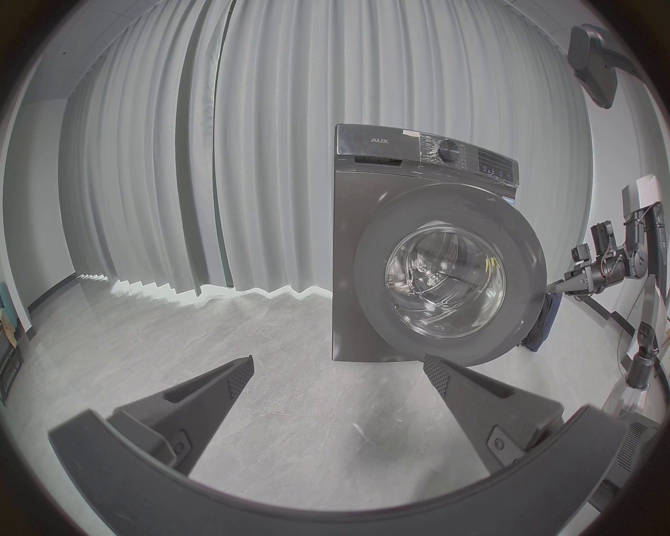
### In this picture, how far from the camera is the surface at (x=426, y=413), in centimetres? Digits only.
49.0

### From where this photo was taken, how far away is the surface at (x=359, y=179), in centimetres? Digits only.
43.1

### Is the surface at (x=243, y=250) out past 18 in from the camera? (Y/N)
Y

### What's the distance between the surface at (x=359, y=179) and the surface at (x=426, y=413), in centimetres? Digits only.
78.4

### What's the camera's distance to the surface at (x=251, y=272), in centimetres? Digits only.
112.7

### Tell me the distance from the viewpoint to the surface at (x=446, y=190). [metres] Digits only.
0.426

